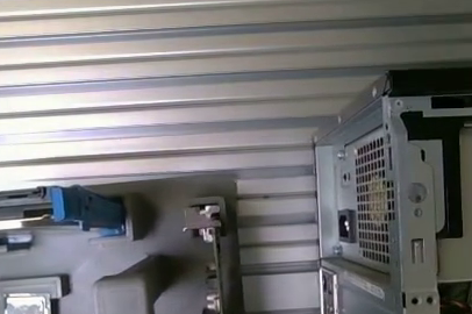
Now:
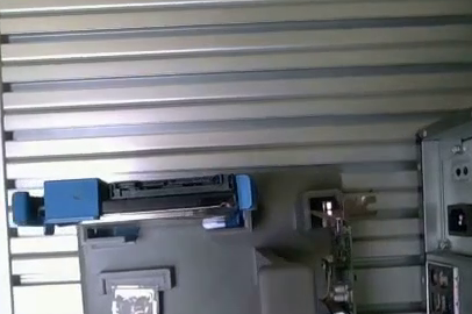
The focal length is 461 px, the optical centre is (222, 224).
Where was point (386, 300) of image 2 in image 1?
[282, 307]
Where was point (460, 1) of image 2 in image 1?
[354, 5]
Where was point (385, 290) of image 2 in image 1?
[281, 296]
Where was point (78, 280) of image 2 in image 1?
out of view
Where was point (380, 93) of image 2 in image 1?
[275, 98]
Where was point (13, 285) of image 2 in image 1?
out of view
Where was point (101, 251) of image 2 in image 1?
out of view
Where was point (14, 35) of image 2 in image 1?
out of view
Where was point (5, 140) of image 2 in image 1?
out of view
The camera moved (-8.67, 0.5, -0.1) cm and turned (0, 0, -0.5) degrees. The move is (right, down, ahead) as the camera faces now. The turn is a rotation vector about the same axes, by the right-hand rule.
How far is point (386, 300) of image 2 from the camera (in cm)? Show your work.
In image 1: (282, 307)
Lens distortion: small
Without the rotation = (282, 307) rotated by (0, 0, 0.5) degrees = (281, 308)
Parallax in x = 281 − 386 = -105 px
Pixels from centre = 281 − 222 = 59 px
Depth = (focal length × move right − pixels from centre × move ahead) / parallax = (461 × (-8.67) − 59 × (-0.1)) / (-105) = (-3996.87 − (-5.9)) / (-105) = -3990.97 / (-105) = 38.0 cm
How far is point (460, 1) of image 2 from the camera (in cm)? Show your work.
In image 1: (354, 5)
Lens distortion: small
Without the rotation = (354, 5) rotated by (0, 0, 0.5) degrees = (356, 6)
Parallax in x = 356 − 460 = -104 px
Pixels from centre = 356 − 222 = 134 px
Depth = (focal length × move right − pixels from centre × move ahead) / parallax = (461 × (-8.67) − 134 × (-0.1)) / (-104) = (-3996.87 − (-13.4)) / (-104) = -3983.47 / (-104) = 38.3 cm
